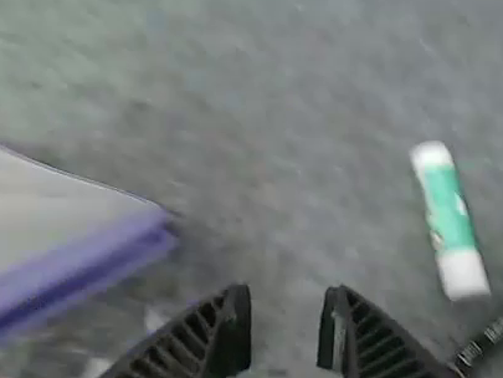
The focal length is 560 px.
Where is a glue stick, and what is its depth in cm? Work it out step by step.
Location: (463, 277)
Edge pixels: (429, 225), (467, 215)
Apparent size = √((467 - 429)² + (225 - 215)²) = 39 px
Actual size ≈ 1.9 cm
Distance = focal length · actual size / apparent size = 560 · 1.9 / 39 = 27.3 cm
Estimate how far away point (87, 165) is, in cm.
30.0
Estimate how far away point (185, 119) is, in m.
0.32
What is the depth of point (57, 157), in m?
0.30
